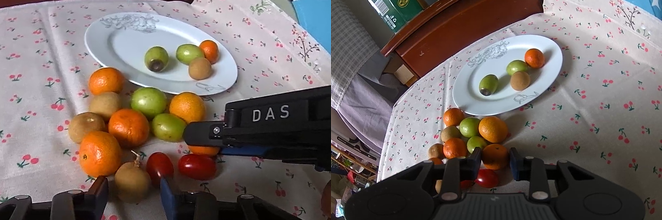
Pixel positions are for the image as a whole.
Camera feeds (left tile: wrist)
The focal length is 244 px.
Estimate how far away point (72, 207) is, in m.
0.09
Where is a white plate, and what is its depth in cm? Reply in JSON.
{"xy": [109, 44], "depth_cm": 29.3}
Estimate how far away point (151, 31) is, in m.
0.35
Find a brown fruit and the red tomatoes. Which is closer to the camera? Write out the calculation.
Brown fruit: at (132, 181), depth ≈ 14.7 cm
Red tomatoes: at (197, 166), depth ≈ 17.8 cm
Comparison: 14.7 < 17.8
Closer to the camera: brown fruit
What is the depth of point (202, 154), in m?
0.19
